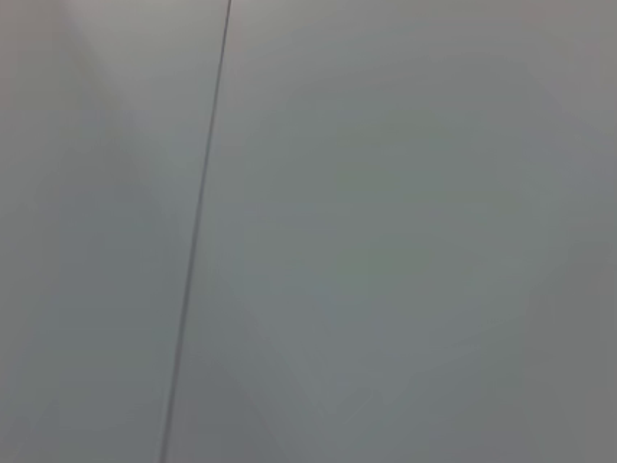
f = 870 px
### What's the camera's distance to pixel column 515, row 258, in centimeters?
63.2 cm

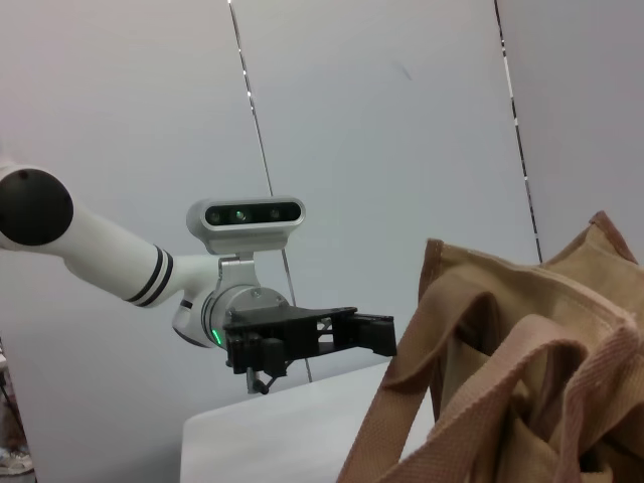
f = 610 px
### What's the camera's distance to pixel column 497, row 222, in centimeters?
101.5 cm

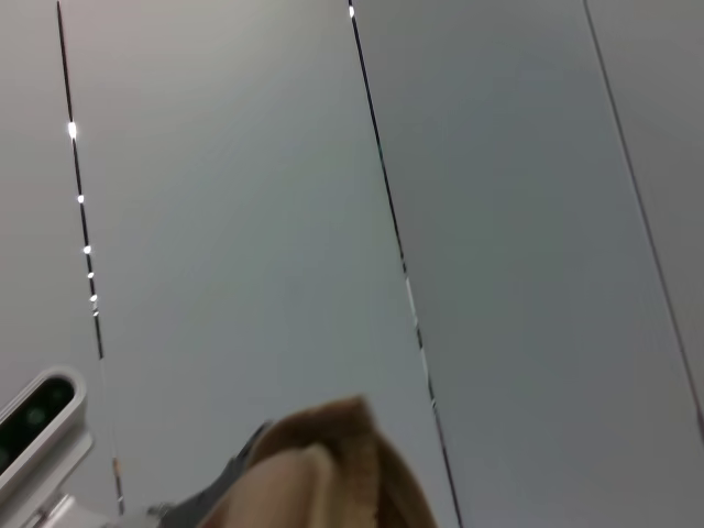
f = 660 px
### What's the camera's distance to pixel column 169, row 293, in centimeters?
83.2 cm

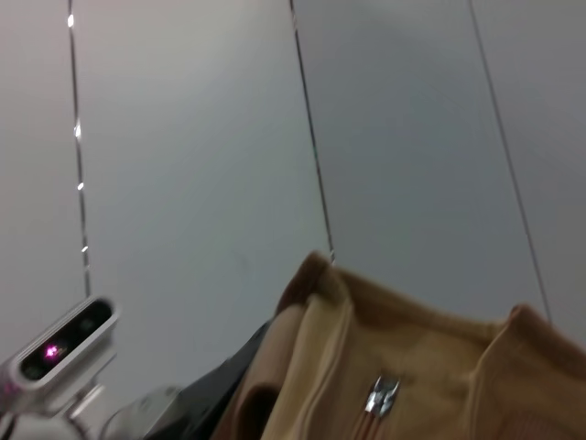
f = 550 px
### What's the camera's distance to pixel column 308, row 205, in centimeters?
101.0 cm

